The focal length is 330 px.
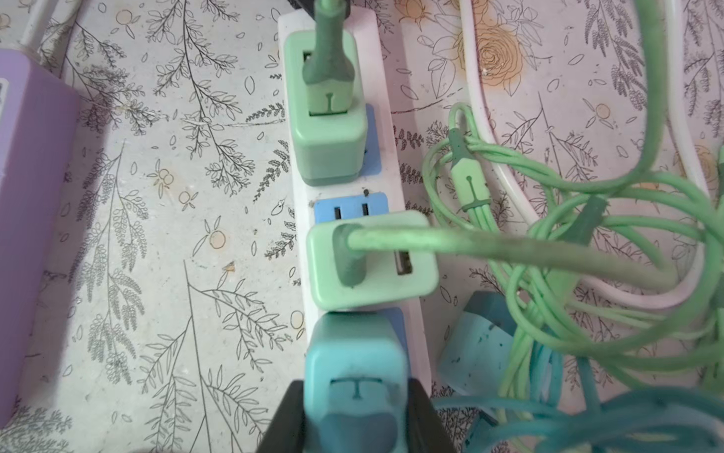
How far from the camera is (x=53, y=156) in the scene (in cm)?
16.1

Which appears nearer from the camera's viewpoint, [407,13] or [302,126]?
[302,126]

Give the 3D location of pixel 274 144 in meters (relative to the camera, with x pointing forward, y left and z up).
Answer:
(0.183, 0.049, 0.043)

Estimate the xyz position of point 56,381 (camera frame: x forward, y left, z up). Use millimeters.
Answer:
(154, 142, -67)

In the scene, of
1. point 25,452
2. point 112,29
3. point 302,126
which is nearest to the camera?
point 302,126

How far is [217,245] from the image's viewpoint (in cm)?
17.2

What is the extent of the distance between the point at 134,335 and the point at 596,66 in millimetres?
300

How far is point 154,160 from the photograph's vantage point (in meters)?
0.175

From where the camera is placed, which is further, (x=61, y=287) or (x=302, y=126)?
(x=61, y=287)

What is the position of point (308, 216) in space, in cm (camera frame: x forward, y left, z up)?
(14.7, 2.4, 0.4)

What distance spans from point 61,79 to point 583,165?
30.0 cm

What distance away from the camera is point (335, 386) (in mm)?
75

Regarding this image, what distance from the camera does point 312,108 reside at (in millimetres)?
104

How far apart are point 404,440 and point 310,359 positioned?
2.6 centimetres

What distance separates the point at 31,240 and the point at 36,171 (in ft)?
0.099

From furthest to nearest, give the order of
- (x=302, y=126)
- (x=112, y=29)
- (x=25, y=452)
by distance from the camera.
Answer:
(x=112, y=29) → (x=25, y=452) → (x=302, y=126)

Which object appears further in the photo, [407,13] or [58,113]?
[407,13]

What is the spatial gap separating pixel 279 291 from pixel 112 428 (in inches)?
3.67

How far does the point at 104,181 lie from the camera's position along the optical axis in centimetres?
17.1

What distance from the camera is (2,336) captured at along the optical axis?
14.2cm

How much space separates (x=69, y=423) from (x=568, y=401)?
0.240 m

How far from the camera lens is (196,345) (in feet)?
0.537

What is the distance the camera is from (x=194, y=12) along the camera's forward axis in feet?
0.625
